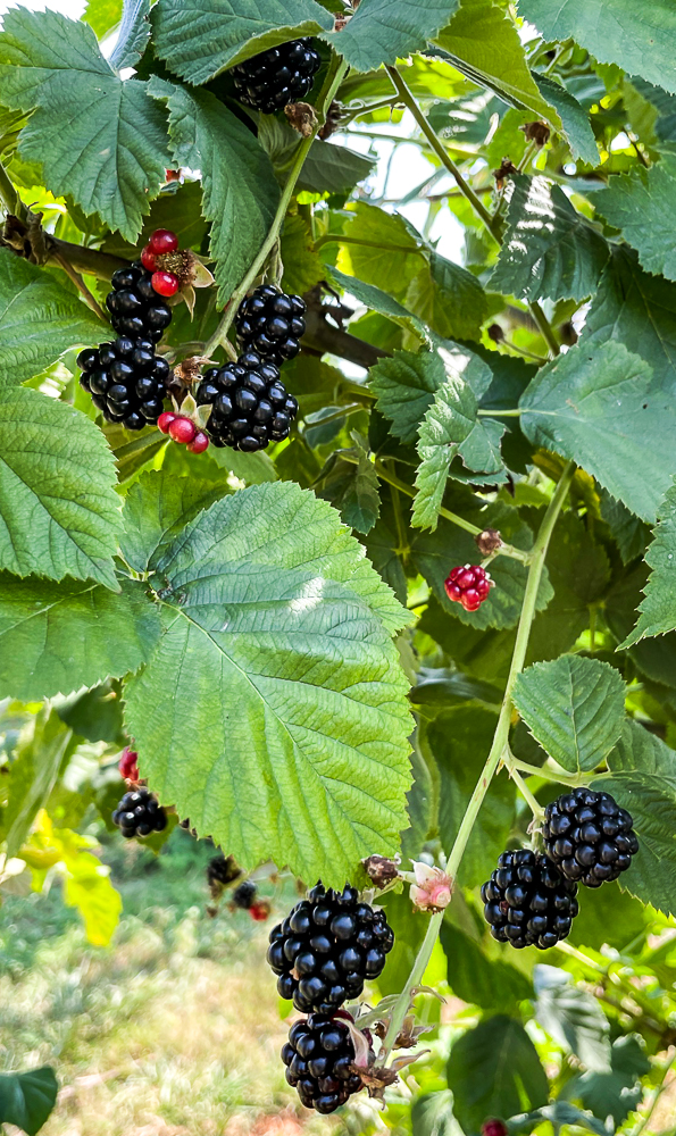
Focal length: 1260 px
Question: Q: distance between the blackberry at (328, 949) and the green leaf at (275, 687)?
[A] 2.3 cm
[B] 4.9 cm
Answer: B

Question: Of the two, point (18, 418) and the green stem at (282, 208), which one is farther back?
[A] the green stem at (282, 208)
[B] point (18, 418)
Answer: A

Question: delta depth point (625, 193) vs point (248, 759)?
[A] 9.3 cm
[B] 39.8 cm
[C] 19.2 cm
[D] 4.5 cm
Answer: A

Question: At what distance from the camera does point (523, 199) appear?
[A] 53.1 cm
[B] 87.7 cm
[C] 19.5 cm
[D] 32.1 cm
Answer: D

